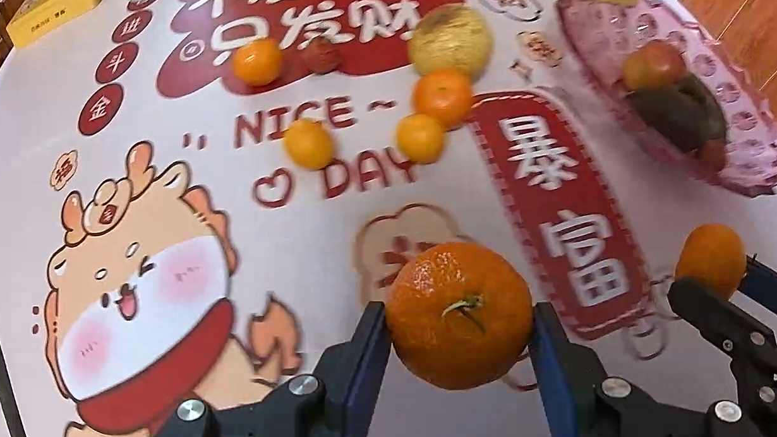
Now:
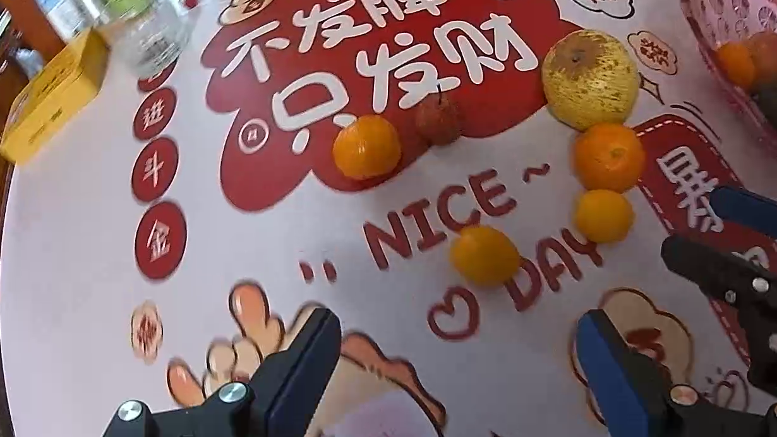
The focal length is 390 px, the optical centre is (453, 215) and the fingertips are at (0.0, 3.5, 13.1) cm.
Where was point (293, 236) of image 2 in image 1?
[188, 117]
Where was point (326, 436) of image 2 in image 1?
[149, 262]
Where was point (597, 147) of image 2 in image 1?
[430, 82]
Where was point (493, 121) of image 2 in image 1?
[364, 66]
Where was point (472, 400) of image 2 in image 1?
[263, 258]
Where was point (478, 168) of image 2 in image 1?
[337, 94]
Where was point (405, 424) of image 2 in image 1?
[206, 264]
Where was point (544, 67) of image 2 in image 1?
[413, 28]
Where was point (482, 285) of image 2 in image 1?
[302, 169]
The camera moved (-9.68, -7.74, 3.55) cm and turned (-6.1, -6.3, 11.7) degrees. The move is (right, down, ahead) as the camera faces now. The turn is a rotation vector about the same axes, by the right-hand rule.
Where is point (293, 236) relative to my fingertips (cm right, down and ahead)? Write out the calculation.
Same point in image 1: (188, 117)
Lens distortion: too large to triangulate
Depth ≈ 22.8 cm
Right of the camera ≈ -10.0 cm
Down from the camera ≈ 1.3 cm
From the fingertips = (right, down, depth) - fingertips = (-10.0, 1.3, 22.8) - (0.0, 3.5, 13.1) = (-10.0, -2.2, 9.7) cm
Is that point where the fingertips would close? no
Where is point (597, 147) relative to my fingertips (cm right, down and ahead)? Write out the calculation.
Same point in image 1: (430, 82)
Lens distortion: too large to triangulate
Depth ≈ 21.6 cm
Right of the camera ≈ 8.5 cm
Down from the camera ≈ -4.0 cm
From the fingertips = (right, down, depth) - fingertips = (8.5, -4.0, 21.6) - (0.0, 3.5, 13.1) = (8.5, -7.5, 8.5) cm
Is that point where the fingertips would close? no
